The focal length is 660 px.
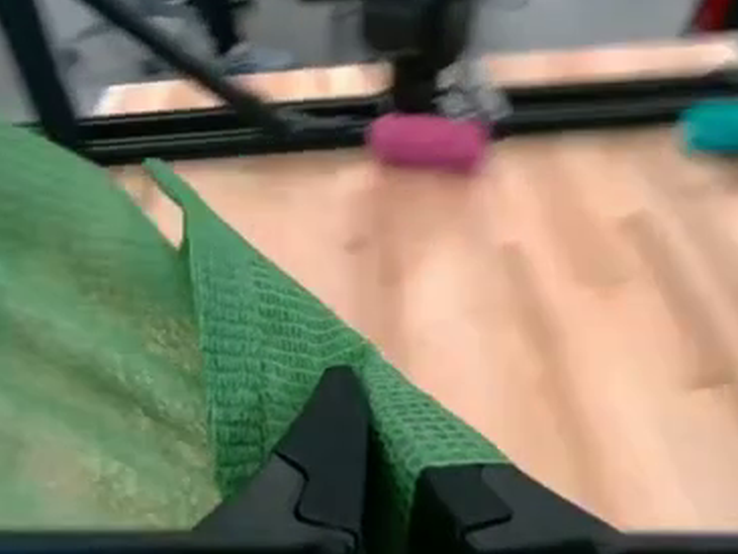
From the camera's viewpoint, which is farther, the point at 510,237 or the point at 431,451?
the point at 510,237

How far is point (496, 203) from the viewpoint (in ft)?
1.975

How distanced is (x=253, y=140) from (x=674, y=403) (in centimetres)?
44.8

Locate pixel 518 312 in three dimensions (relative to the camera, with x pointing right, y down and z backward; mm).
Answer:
(110, 27, -503)

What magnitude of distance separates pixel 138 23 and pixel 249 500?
2.001 ft

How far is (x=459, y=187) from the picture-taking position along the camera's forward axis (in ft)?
2.040

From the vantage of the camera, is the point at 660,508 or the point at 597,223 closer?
the point at 660,508

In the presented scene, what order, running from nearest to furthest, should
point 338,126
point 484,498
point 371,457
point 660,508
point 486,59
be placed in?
point 484,498, point 371,457, point 660,508, point 338,126, point 486,59

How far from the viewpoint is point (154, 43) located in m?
0.592

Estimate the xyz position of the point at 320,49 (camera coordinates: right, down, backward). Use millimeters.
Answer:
(-203, -921, -2665)

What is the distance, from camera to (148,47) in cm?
59.3

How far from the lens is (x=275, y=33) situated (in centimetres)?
278.9

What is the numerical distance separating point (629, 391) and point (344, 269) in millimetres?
229

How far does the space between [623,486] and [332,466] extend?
0.377 meters

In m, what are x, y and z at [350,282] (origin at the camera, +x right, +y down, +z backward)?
(-0.016, 0.004, -0.531)

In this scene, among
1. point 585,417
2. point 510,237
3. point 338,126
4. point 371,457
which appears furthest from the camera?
point 338,126

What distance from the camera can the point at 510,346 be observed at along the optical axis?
0.480 metres

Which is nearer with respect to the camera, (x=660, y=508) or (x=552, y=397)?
(x=660, y=508)

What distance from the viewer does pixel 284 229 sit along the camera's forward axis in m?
0.584

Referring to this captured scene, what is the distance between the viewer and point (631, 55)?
0.776m

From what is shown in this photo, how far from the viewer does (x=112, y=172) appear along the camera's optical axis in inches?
25.91

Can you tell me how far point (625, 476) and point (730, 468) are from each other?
0.062 m

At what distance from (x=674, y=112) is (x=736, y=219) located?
0.511 ft
